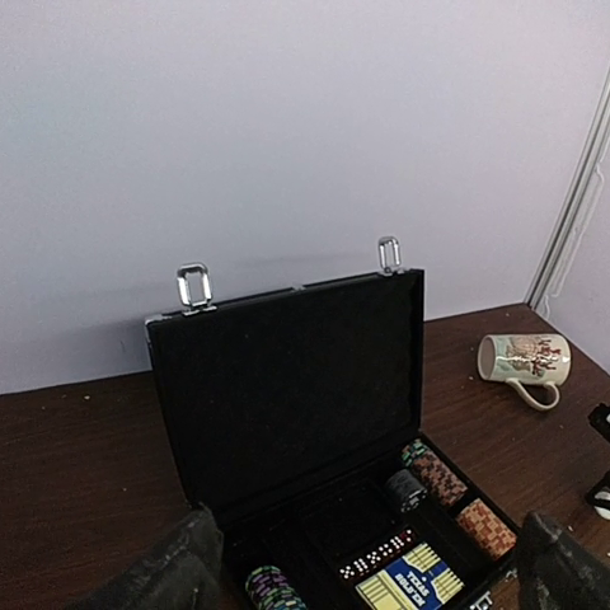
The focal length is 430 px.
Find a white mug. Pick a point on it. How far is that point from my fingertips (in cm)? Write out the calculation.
Where the fingertips would meet: pixel (368, 539), depth ≈ 9.3 cm
White mug: pixel (521, 361), depth ≈ 65.0 cm
Forward = object depth − fingertip depth = 65.0 − 9.3 = 55.7 cm
Right of the fingertips ≈ 25.1 cm
Down from the fingertips ≈ 1.6 cm
Straight-line distance = √(forward² + right² + down²) = √(55.7² + 25.1² + 1.6²) = 61.1 cm
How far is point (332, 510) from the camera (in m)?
0.43
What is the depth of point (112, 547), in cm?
34.0
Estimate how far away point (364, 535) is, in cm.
40.6
